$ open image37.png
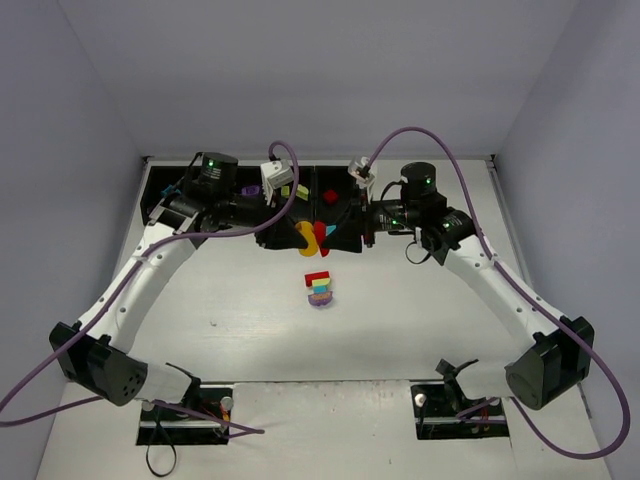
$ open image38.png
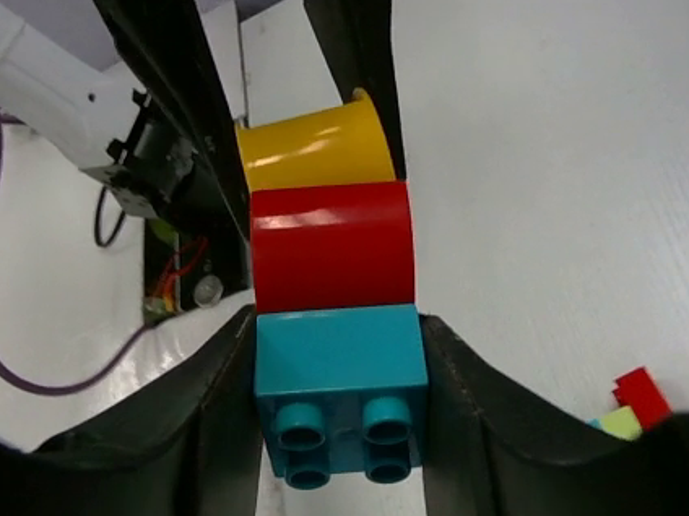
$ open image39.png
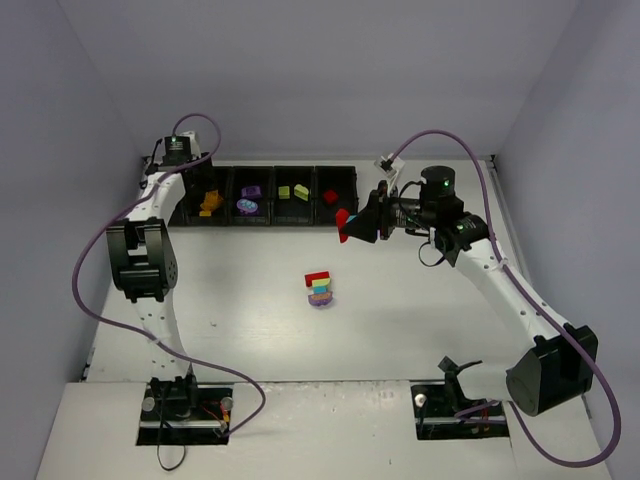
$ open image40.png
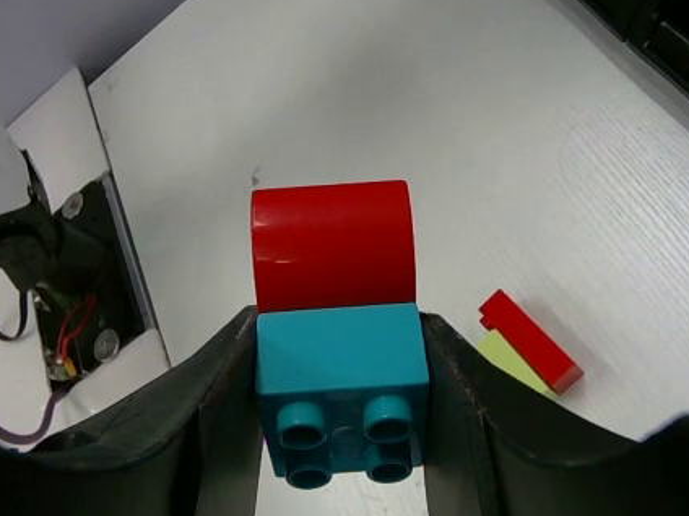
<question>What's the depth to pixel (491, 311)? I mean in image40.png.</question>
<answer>Around 39.0 centimeters</answer>
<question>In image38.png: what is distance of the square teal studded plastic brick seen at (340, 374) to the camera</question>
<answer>Around 11.7 centimeters</answer>
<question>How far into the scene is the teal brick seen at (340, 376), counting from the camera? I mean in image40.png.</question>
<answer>Around 11.6 centimeters</answer>
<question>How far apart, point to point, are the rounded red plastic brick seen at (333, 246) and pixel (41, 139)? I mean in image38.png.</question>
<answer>Around 80.1 centimeters</answer>
